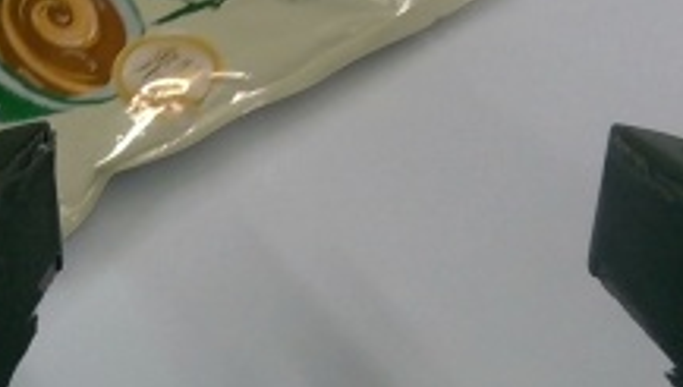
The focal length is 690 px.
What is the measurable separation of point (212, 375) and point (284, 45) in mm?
93

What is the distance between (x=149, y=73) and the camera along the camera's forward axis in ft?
0.602

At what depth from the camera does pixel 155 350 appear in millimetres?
164

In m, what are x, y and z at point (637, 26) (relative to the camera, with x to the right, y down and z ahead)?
(0.094, -0.054, 0.225)

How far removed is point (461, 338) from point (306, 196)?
0.052 meters

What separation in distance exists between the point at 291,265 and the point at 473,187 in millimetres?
55

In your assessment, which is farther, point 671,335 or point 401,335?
point 401,335

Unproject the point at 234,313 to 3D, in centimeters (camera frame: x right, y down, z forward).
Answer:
(-2.7, 2.9, 17.0)

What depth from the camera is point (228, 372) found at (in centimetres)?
16.3

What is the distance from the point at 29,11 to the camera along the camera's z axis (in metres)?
0.189

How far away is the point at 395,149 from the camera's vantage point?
7.70 inches

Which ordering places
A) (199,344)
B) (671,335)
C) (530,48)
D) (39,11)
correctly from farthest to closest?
(530,48) > (39,11) > (199,344) > (671,335)

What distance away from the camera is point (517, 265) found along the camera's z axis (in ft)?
0.601

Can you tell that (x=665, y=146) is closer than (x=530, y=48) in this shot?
Yes

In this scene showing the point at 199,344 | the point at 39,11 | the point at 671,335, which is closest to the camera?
the point at 671,335

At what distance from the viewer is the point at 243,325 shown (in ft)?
0.553

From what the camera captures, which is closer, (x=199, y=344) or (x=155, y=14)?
(x=199, y=344)

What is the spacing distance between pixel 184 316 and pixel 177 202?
0.101 ft

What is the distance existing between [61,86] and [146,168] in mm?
32

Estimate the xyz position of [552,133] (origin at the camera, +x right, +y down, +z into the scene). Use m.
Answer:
(0.060, -0.018, 0.203)

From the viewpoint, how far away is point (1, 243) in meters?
0.073

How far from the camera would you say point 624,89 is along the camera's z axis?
0.698 ft

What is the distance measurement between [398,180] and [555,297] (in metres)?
0.049
